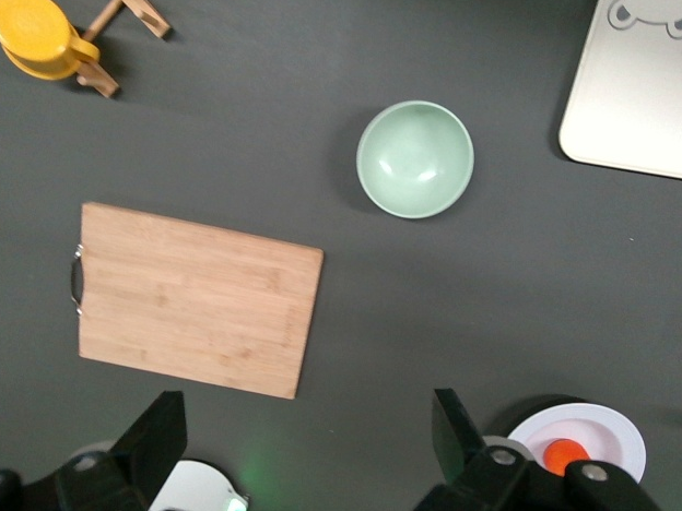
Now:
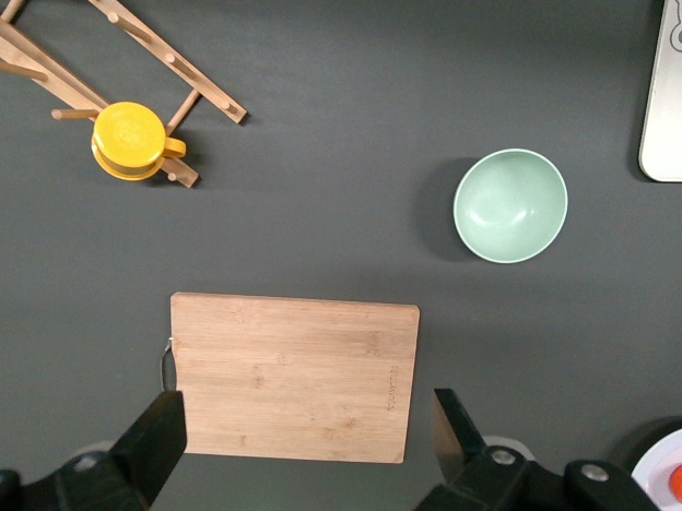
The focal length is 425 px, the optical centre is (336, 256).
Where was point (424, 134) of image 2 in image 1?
[346, 77]
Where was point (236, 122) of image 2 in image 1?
[158, 36]
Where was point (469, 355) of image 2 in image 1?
[368, 306]
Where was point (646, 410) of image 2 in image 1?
[532, 384]
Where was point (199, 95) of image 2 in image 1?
[121, 2]
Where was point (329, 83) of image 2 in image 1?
[256, 9]
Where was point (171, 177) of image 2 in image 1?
[80, 80]
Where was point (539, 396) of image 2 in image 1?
[432, 356]
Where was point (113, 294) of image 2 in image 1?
[28, 194]
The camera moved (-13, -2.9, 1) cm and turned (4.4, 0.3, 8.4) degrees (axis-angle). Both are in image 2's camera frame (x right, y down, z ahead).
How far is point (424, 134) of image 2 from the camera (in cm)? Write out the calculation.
Same point in image 1: (346, 77)
Lens distortion: small
With the camera's turn undone = (346, 77) rotated by (-4.4, -0.3, -8.4) degrees = (320, 115)
Shift in x = 320 - 424 = -104 px
Pixels from centre = 320 - 336 = -16 px
Depth = (focal length * move right - pixels from centre * move ahead) / shift = (425 * (-13) - (-16) * 1) / (-104) = (-5525 - (-16)) / (-104) = -5509 / (-104) = 53.0 cm
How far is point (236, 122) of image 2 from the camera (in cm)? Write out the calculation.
Same point in image 1: (158, 36)
Lens distortion: small
With the camera's turn undone = (158, 36) rotated by (-4.4, -0.3, -8.4) degrees = (134, 102)
Shift in x = 134 - 236 = -102 px
Pixels from centre = 134 - 336 = -202 px
Depth = (focal length * move right - pixels from centre * move ahead) / shift = (425 * (-13) - (-202) * 1) / (-102) = (-5525 - (-202)) / (-102) = -5323 / (-102) = 52.2 cm
